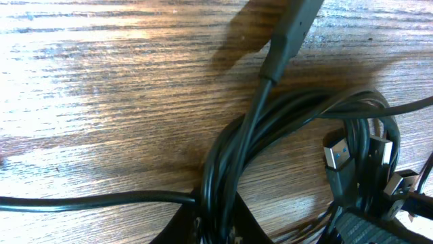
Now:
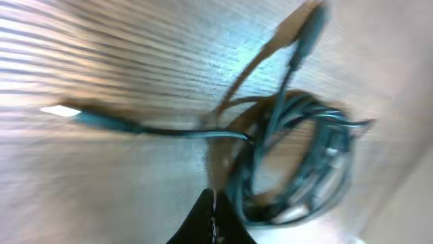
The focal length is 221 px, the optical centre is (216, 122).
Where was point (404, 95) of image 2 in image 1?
out of view
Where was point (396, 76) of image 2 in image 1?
out of view
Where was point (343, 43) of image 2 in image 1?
out of view
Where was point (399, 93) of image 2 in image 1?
out of view
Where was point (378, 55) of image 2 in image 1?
out of view
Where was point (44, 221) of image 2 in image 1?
out of view
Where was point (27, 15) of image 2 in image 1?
out of view
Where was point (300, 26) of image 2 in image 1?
out of view
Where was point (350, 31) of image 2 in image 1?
out of view
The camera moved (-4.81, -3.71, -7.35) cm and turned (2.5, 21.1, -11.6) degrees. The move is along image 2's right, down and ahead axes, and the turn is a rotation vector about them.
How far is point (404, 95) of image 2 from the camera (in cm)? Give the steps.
Match in image 1: out of view, so can't triangulate
Depth: about 25.5 cm
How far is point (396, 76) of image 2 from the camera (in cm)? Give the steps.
Match in image 1: out of view, so can't triangulate
Depth: about 21.3 cm
